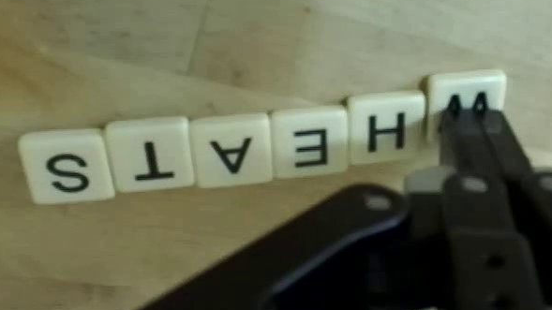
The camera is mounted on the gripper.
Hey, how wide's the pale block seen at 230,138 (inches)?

Looks like 0.7 inches.

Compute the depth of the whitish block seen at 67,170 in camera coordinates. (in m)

0.159 meters.

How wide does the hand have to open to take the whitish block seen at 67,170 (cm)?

Somewhere near 1.8 centimeters.

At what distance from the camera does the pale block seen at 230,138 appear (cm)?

Somewhere near 16.2 centimeters.

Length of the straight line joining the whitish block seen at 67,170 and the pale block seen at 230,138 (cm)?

It's about 3.8 centimeters.

